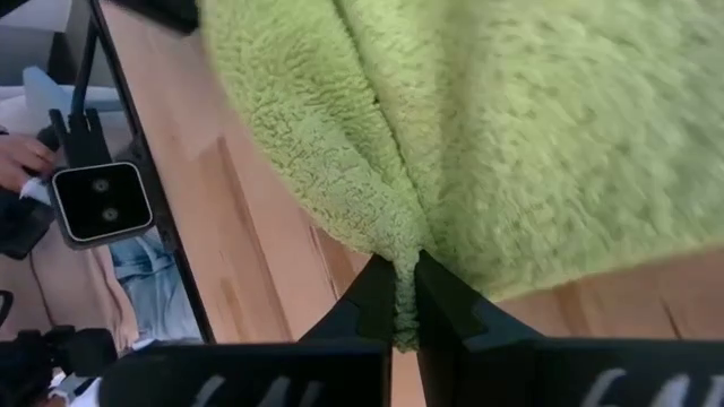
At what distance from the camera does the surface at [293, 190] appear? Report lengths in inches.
5 in
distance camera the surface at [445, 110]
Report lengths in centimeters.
10 cm
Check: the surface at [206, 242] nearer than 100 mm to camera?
no
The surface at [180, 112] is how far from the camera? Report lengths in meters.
0.20 m
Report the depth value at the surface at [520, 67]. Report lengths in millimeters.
88 mm
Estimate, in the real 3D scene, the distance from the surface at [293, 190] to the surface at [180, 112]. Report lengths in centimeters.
12 cm
